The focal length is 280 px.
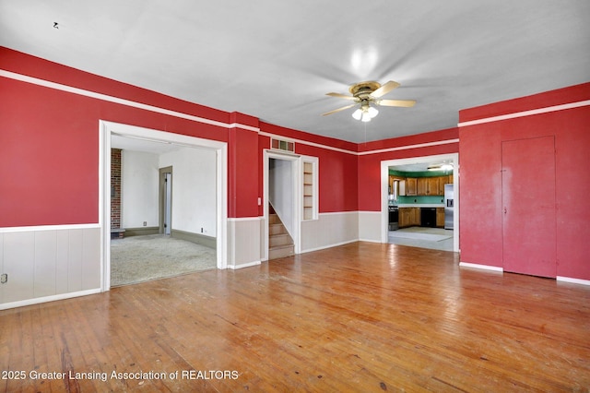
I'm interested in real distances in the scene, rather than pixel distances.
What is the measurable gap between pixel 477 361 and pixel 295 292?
205 centimetres

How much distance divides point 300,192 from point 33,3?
491 centimetres

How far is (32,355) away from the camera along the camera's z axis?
84.0 inches

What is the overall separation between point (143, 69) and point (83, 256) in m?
2.43

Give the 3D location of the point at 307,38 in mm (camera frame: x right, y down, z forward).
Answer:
(124, -1580, 2781)

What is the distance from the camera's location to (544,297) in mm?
3406

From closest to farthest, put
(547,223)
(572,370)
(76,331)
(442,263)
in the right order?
(572,370)
(76,331)
(547,223)
(442,263)

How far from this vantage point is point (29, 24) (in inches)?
101

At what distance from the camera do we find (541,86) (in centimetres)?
398

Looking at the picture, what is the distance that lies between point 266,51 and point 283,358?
296cm

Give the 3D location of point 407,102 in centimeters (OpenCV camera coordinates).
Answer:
(145, -121, 360)

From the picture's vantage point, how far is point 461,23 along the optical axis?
8.31ft

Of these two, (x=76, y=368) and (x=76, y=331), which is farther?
(x=76, y=331)

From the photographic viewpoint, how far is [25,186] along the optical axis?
10.1ft

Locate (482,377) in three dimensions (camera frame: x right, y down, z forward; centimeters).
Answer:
(126, 122, 187)

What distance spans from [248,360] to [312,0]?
2.87 meters

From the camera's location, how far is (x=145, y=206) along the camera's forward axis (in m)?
9.18

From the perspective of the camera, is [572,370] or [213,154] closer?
[572,370]

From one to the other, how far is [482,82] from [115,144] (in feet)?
28.2

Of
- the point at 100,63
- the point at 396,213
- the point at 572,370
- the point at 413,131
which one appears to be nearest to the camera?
the point at 572,370

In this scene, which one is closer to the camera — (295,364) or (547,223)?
(295,364)

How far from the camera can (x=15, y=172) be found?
3.04m

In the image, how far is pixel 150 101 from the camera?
4055mm
